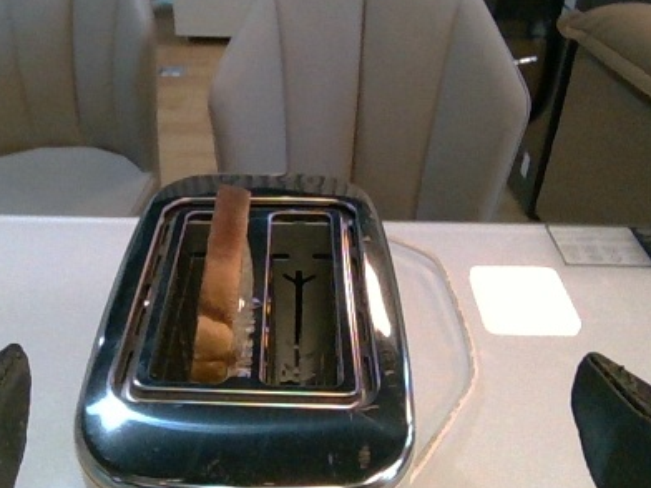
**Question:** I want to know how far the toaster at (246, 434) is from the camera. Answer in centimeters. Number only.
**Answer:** 28.0

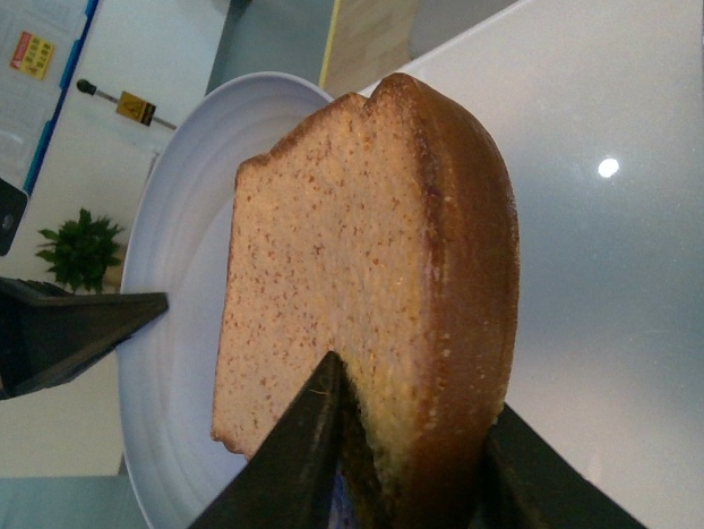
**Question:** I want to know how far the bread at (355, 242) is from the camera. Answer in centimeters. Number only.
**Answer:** 9.4

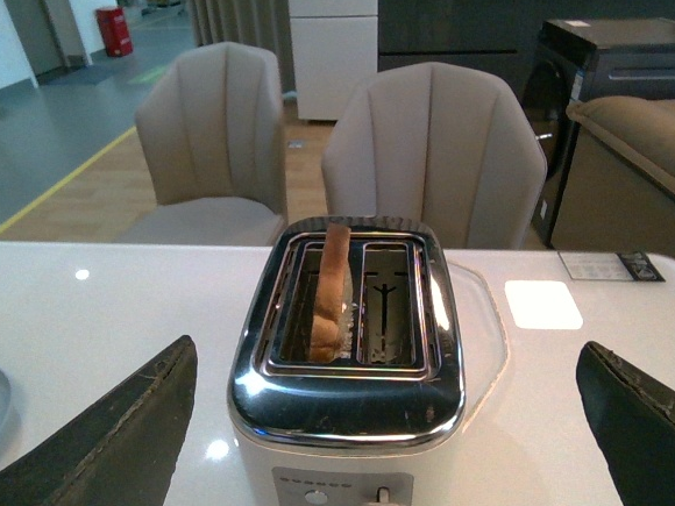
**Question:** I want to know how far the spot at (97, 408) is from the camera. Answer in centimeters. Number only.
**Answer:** 7.6

